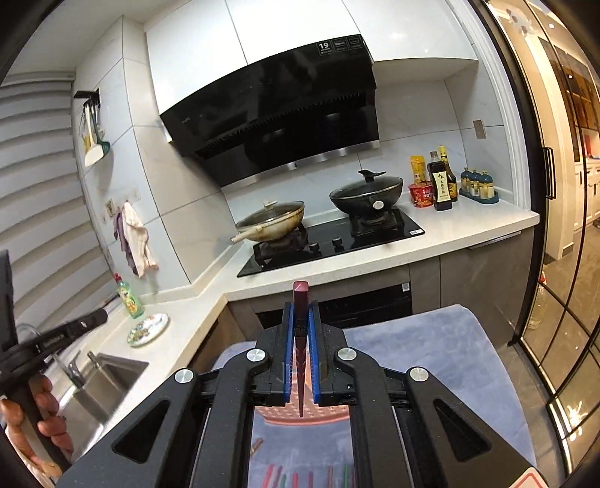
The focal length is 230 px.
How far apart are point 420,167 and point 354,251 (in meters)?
0.672

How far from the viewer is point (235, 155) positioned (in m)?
1.055

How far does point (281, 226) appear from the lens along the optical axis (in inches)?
36.11

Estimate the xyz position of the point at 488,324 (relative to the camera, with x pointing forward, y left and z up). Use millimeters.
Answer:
(784, -868, -334)

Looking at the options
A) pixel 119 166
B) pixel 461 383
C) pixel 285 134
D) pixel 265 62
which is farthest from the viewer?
pixel 285 134

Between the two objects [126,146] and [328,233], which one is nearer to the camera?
[126,146]

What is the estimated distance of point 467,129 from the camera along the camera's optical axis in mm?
888

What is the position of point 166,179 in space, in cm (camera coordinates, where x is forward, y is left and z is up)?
(81.7, 56.4, 30.3)

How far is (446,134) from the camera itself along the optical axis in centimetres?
99.8

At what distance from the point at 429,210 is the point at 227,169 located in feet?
3.376

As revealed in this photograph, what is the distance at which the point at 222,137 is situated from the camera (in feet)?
2.853

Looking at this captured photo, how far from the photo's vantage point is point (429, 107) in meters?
0.954

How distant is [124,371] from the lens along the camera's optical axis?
0.500m

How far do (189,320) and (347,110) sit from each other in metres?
1.064

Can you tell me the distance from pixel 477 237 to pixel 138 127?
1335 mm

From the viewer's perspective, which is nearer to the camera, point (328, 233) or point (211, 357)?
point (211, 357)

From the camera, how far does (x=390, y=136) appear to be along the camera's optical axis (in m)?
1.065

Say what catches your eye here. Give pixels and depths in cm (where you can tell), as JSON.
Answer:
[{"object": "glass door", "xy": [555, 263]}, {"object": "pink slotted organizer tray", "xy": [294, 416]}, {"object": "dark red chopstick", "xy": [301, 350]}, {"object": "blue-grey mat", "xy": [431, 350], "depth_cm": 39.5}]
